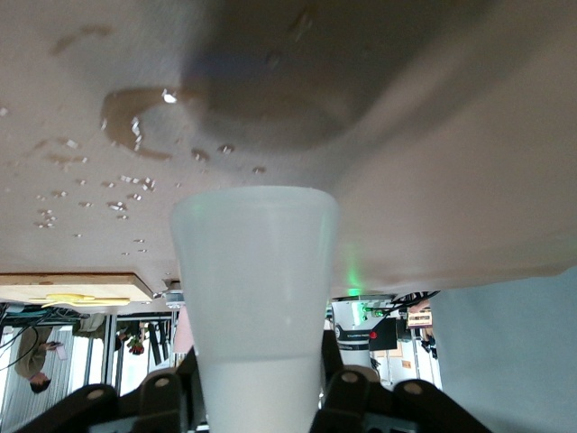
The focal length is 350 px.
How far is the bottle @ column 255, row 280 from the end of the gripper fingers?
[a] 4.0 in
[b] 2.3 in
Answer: [b] 2.3 in
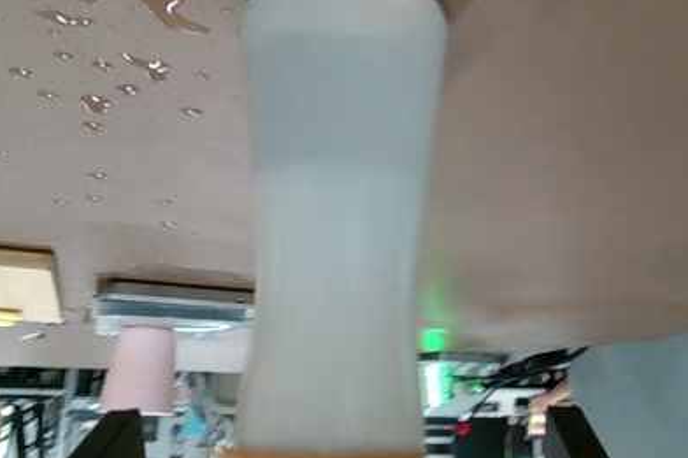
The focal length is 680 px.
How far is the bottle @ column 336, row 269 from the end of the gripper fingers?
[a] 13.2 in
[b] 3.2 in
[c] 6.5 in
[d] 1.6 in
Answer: [d] 1.6 in
